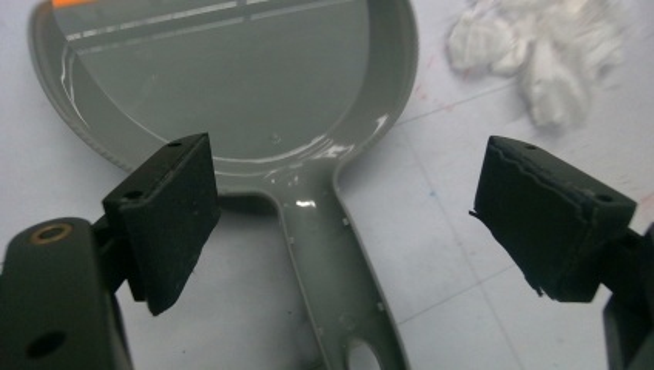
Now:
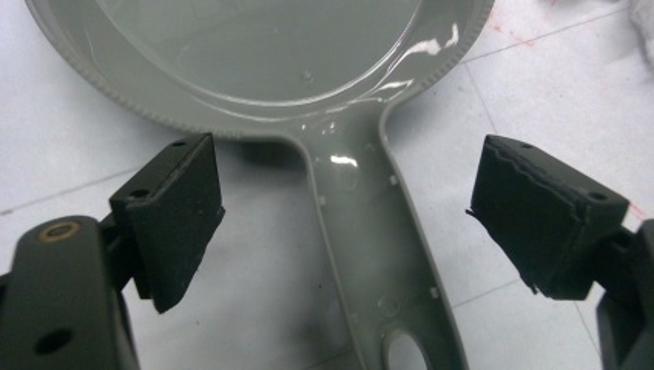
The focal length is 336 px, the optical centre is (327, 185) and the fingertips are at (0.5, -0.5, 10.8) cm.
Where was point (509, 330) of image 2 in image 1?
[446, 340]
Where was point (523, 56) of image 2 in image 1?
[444, 119]
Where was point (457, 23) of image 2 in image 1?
[393, 92]
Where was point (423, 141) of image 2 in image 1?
[370, 187]
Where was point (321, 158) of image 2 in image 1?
[289, 205]
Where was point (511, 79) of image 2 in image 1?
[436, 137]
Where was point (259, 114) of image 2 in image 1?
[235, 171]
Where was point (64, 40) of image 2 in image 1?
[69, 113]
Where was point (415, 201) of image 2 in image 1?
[364, 237]
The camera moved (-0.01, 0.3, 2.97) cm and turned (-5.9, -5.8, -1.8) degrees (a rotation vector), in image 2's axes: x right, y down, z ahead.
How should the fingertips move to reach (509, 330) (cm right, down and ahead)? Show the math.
Match in image 1: (446, 340)
Lens distortion: small
Corrected for the turn = (446, 340) rotated by (5.9, 5.8, 1.8) degrees = (475, 309)
Disparity in x = 475 - 509 = -34 px
Pixels from centre = 475 - 327 = 148 px
Depth = (focal length * move right - pixels from centre * move ahead) / disparity = (336 * (-0.01) - 148 * 2.97) / (-34) = (-3.36 - 439.56) / (-34) = -442.92 / (-34) = 13.0 cm
Right of the camera = (x - centre x) * depth / focal length = (509 - 327) * 13.0 / 336 = 7.0 cm
Down from the camera = (y - centre y) * depth / focal length = (330 - 185) * 13.0 / 336 = 5.6 cm
Offset = (right, down, depth) - fingertips = (7.0, 5.6, 13.0) - (0.5, -0.5, 10.8) = (6.5, 6.1, 2.2) cm
Between the fingers? no
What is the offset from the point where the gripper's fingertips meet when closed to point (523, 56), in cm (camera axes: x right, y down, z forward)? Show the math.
Match in image 1: (444, 119)
Lens distortion: small
Corrected for the turn = (444, 119) rotated by (5.9, 5.8, 1.8) degrees = (490, 83)
Disparity in x = 490 - 523 = -33 px
Pixels from centre = 490 - 327 = 163 px
Depth = (focal length * move right - pixels from centre * move ahead) / disparity = (336 * (-0.01) - 163 * 2.97) / (-33) = (-3.36 - 484.11) / (-33) = -487.47 / (-33) = 14.8 cm
Right of the camera = (x - centre x) * depth / focal length = (523 - 327) * 14.8 / 336 = 8.6 cm
Down from the camera = (y - centre y) * depth / focal length = (56 - 185) * 14.8 / 336 = -5.7 cm
Offset = (right, down, depth) - fingertips = (8.6, -5.7, 14.8) - (0.5, -0.5, 10.8) = (8.1, -5.2, 4.0) cm
Between the fingers? no
